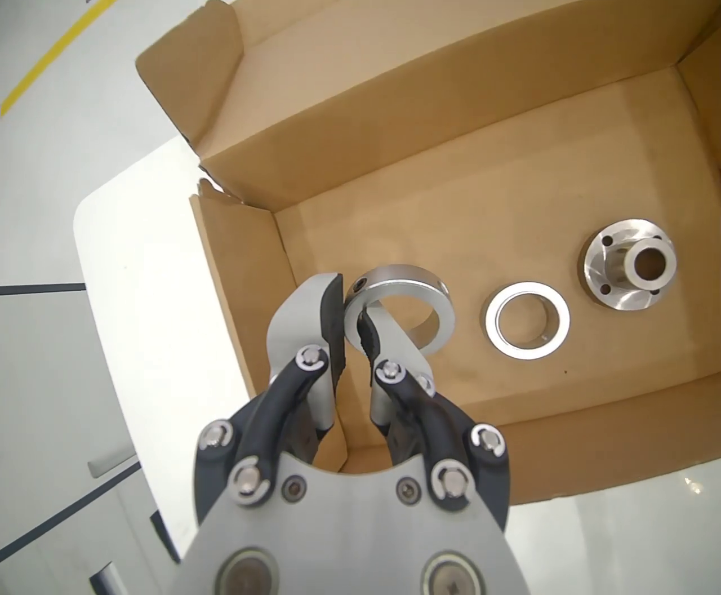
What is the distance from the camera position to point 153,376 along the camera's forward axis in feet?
0.866

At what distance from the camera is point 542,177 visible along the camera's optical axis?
170 mm

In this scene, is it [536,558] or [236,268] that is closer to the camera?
[236,268]

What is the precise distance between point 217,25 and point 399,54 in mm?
226

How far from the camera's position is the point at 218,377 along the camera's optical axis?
24.7cm

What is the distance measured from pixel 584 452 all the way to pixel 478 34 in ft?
0.743

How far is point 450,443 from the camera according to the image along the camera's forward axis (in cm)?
6.5

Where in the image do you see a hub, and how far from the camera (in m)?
(620, 271), 0.148 m

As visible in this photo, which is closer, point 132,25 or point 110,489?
point 110,489

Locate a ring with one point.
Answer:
(526, 350)

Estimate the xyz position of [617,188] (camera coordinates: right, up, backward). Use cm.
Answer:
(16.9, 7.2, -15.9)

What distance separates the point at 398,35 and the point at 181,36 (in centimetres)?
15.5

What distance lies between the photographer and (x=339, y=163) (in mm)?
184

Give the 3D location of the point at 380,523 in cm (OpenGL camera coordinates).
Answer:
(0.6, -4.5, -5.2)

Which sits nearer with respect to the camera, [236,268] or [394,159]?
[236,268]

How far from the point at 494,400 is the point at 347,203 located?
17.8 cm

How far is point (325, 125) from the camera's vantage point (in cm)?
15.4

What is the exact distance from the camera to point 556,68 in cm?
14.1

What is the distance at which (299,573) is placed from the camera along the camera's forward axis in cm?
4.6
